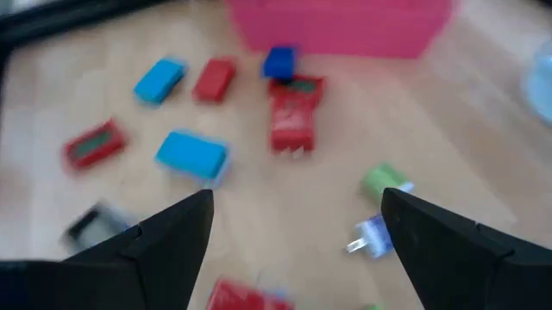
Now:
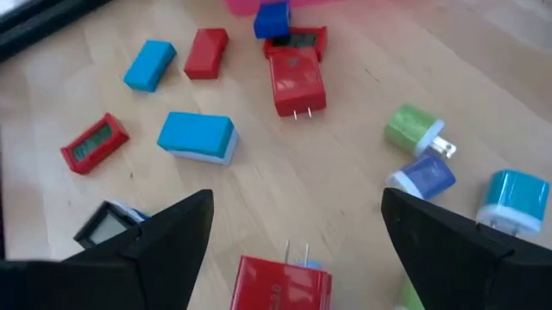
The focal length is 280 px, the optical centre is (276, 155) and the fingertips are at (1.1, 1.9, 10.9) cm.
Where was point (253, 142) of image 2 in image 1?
[243, 171]
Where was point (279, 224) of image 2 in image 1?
[253, 251]
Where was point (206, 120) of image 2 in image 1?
[204, 143]
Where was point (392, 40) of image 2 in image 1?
[381, 101]
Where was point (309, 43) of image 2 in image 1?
[308, 88]
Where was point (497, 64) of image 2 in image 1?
[465, 139]
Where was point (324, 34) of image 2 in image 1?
[322, 85]
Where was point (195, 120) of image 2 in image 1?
[194, 140]
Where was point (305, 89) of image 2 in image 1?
[299, 130]
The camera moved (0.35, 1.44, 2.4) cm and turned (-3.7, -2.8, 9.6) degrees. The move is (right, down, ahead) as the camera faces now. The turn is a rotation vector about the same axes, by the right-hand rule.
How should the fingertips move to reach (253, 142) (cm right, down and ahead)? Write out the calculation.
Same point in image 1: (243, 171)
Lens distortion: small
Corrected for the turn = (243, 171) rotated by (3.7, 2.8, -9.6) degrees = (258, 157)
Disparity in y = 157 - 142 = 15 px
Pixels from centre = 157 - 155 = 2 px
Depth = (focal length × move down - pixels from centre × move ahead) / disparity = (280 × 1.44 - 2 × 2.4) / 15 = (403.2 - 4.8) / 15 = 398.4 / 15 = 26.6 cm
Right of the camera = (x - centre x) × depth / focal length = (253 - 276) × 26.6 / 280 = -2.2 cm
Down from the camera = (y - centre y) × depth / focal length = (142 - 155) × 26.6 / 280 = -1.2 cm
Offset = (right, down, depth) - fingertips = (-2.2, -1.2, 26.6) - (1.1, 1.9, 10.9) = (-3.3, -3.1, 15.7) cm
Is that point where the fingertips would close? no
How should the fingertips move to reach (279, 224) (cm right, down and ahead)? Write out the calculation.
Same point in image 1: (253, 251)
Lens distortion: small
Corrected for the turn = (253, 251) rotated by (3.7, 2.8, -9.6) degrees = (281, 232)
Disparity in y = 232 - 224 = 8 px, too small to triangulate
Depth by eye ≈ 22.8 cm
Right of the camera = (x - centre x) × depth / focal length = (279 - 276) × 22.8 / 280 = 0.2 cm
Down from the camera = (y - centre y) × depth / focal length = (224 - 155) × 22.8 / 280 = 5.6 cm
Offset = (right, down, depth) - fingertips = (0.2, 5.6, 22.8) - (1.1, 1.9, 10.9) = (-0.9, 3.7, 11.9) cm
Is that point where the fingertips would close? no
